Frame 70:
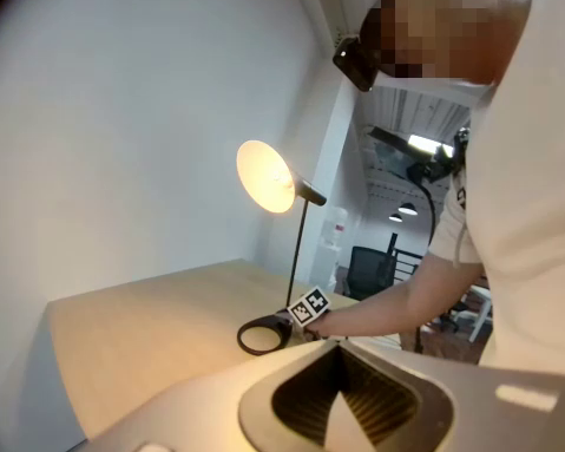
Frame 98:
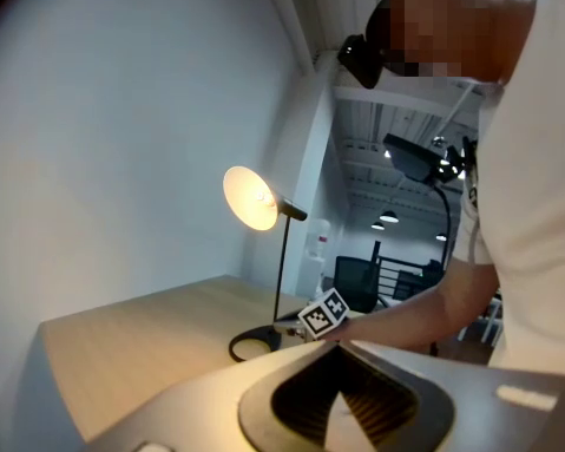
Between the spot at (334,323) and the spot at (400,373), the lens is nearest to the spot at (400,373).
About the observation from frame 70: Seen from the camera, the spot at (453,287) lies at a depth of 226 mm.
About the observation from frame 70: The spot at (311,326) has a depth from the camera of 407 mm.
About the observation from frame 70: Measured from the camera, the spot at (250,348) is 399 mm away.
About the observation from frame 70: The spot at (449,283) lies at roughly 230 mm from the camera.
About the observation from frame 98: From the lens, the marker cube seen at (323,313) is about 339 mm away.
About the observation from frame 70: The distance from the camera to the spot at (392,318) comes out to 299 mm.
